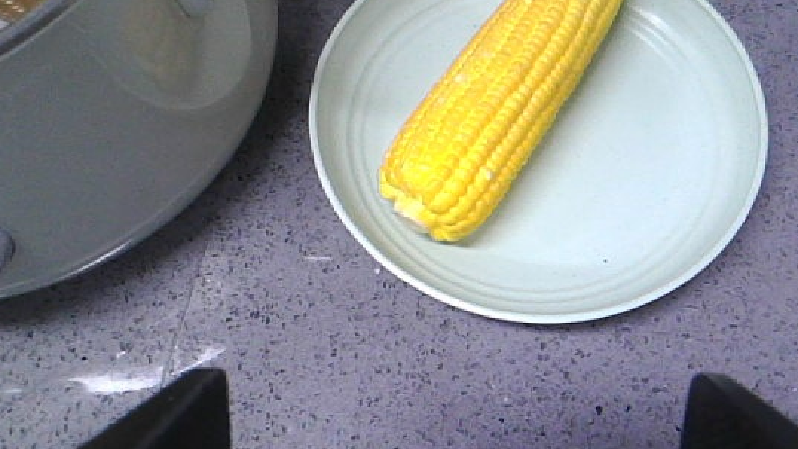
Within 0.04 m, is the end effector aimed at the light green plate? no
Q: how far are the fingertips from the corn @ 455,159 (m)? Number only. 0.177
How far ahead of the fingertips, along the gripper's axis, is the light green plate (m)? Number only. 0.211
